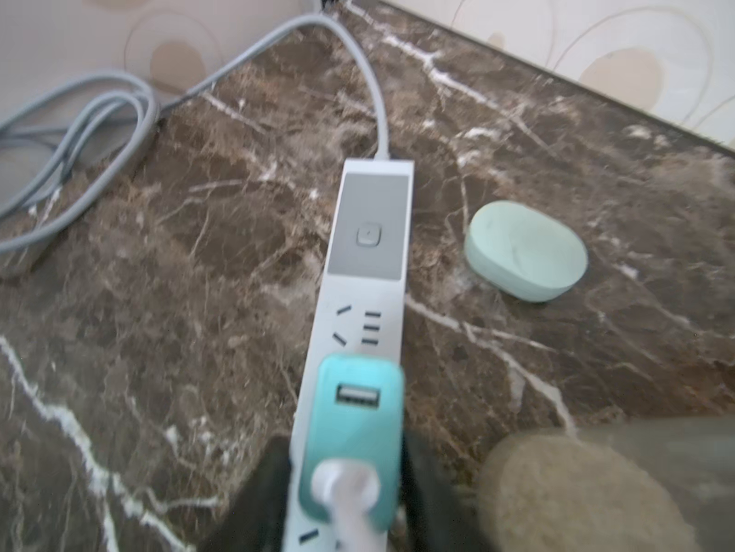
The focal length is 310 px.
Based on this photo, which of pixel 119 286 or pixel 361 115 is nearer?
pixel 119 286

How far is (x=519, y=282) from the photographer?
0.17 meters

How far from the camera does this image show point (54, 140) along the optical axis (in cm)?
27.2

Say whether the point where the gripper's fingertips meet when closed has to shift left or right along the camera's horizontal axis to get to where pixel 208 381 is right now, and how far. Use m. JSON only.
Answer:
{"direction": "left", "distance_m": 0.084}

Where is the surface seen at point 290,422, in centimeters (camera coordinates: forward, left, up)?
(15.9, 4.1, -7.2)

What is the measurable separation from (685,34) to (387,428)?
328 millimetres

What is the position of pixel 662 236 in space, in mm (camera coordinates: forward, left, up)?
(197, -174, 22)

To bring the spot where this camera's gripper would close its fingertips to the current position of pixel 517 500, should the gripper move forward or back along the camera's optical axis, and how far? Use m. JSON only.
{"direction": "forward", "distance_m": 0.017}

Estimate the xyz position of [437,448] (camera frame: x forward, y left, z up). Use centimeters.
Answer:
(15.3, -3.3, -7.8)

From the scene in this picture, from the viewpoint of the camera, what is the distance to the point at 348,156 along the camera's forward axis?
23.6cm

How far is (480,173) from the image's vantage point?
22.3 cm

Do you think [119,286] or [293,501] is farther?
[119,286]

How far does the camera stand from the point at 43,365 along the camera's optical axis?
0.579 ft

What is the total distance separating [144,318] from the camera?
7.35 inches

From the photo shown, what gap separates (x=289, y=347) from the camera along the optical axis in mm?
176

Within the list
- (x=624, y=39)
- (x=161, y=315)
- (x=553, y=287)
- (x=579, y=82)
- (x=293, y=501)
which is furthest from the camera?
(x=579, y=82)

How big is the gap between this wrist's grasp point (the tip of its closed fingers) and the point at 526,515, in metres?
0.07

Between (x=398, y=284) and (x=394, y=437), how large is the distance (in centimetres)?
7.9

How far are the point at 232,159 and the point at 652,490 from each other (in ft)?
0.94

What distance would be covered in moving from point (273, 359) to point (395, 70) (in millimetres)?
251

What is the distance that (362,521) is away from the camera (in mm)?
76

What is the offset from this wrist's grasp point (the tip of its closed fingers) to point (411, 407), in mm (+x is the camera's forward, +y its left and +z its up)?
(66, -29, -13)

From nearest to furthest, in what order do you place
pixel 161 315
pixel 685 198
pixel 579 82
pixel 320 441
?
pixel 320 441 < pixel 161 315 < pixel 685 198 < pixel 579 82

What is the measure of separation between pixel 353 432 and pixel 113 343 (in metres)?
0.18

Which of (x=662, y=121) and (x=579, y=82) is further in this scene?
(x=579, y=82)

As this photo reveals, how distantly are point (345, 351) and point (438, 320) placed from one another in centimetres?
6.3

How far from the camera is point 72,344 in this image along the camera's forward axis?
0.18 meters
